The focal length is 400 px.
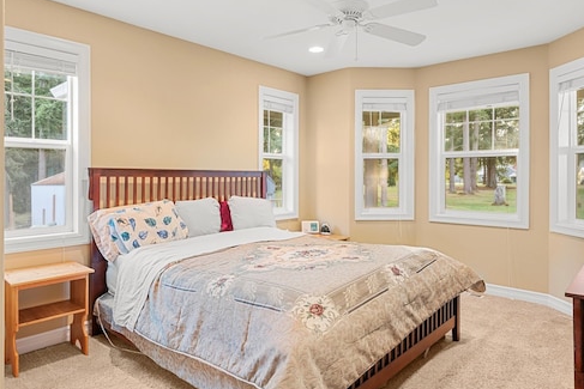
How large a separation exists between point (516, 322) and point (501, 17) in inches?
107

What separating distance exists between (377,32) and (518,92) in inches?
96.4

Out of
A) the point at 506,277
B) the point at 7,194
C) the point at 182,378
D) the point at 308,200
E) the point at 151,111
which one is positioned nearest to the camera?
the point at 182,378

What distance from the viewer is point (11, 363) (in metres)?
2.68

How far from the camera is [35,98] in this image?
3.01m

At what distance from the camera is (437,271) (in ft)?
9.71

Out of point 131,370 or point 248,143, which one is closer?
point 131,370

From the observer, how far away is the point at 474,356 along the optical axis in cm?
310

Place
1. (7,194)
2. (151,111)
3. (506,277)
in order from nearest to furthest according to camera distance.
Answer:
(7,194) < (151,111) < (506,277)

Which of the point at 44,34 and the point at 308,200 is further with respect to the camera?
the point at 308,200

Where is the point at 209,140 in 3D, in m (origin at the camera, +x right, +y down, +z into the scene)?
(-0.91, -0.59, 4.31)

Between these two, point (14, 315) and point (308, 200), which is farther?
point (308, 200)

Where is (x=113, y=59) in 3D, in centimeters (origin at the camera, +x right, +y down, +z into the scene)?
(-157, -119, 339)

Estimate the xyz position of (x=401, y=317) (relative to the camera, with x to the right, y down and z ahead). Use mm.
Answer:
(645, 732, 2487)

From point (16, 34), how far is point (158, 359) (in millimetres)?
2556

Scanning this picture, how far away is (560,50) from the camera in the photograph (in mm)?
4126

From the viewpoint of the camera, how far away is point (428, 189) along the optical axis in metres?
5.19

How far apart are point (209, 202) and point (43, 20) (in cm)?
204

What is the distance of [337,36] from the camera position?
9.85 ft

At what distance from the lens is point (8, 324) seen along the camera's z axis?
2596 millimetres

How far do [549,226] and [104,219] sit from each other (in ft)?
14.2

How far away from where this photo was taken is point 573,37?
13.0ft

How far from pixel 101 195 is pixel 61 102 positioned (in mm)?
833
